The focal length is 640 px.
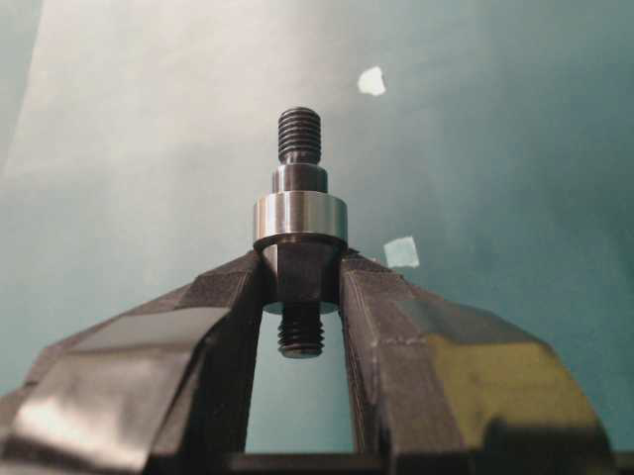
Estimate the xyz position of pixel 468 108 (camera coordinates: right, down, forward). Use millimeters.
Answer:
(58, -52, 242)

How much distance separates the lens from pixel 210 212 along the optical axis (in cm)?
25.9

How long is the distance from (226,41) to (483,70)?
11.3 centimetres

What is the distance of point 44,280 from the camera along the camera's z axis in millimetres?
266

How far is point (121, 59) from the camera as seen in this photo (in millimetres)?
296

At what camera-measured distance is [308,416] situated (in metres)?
0.220

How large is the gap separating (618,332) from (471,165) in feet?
0.247

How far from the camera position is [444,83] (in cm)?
24.8

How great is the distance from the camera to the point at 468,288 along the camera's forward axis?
0.221 meters

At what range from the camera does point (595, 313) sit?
209mm

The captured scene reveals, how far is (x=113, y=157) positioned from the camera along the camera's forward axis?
0.279 m

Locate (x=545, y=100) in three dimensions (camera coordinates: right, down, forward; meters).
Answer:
(0.085, -0.054, 0.235)

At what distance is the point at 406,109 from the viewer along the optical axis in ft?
0.816

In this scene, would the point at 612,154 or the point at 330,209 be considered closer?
the point at 330,209

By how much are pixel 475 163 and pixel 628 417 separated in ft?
0.321

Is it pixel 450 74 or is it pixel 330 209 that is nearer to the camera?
pixel 330 209

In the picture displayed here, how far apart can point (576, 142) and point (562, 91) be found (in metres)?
0.022

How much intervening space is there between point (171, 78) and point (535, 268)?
17.3 centimetres

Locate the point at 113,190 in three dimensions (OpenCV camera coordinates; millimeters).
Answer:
(-85, -24, 274)

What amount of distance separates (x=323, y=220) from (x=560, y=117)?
0.401 feet
